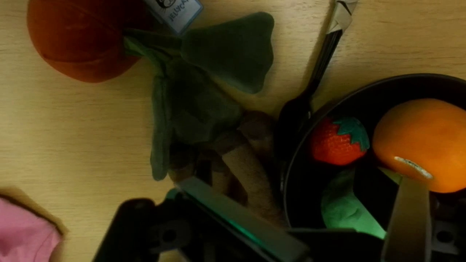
If the dimpled red strawberry near (339, 137) had been mistakenly moved to exactly where the smooth orange fruit near (419, 134) is, which way would it need to go back in the image, right or left? -> Left
In the camera image, the smooth orange fruit near (419, 134) is present on which side of the dimpled red strawberry near (339, 137): right or left? -> Right
